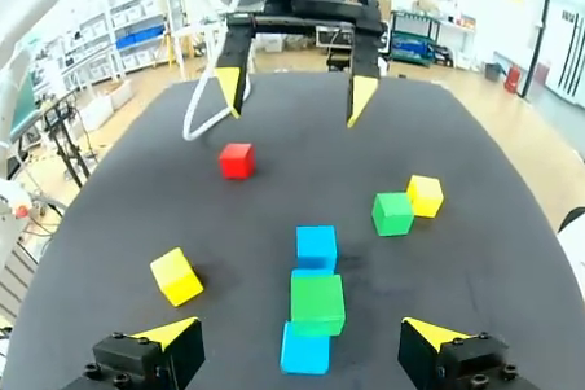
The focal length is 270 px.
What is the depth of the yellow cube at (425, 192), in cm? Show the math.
Physical size ≈ 4.2 cm
Opposite edges: (425, 176), (425, 217)
Size in pixels = 217 - 176 = 41 px
Distance = focal length · physical size / size in pixels = 270 · 4.2 / 41 = 27.7 cm
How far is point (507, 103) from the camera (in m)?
2.647
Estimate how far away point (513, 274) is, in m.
0.225
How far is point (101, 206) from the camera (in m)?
0.280
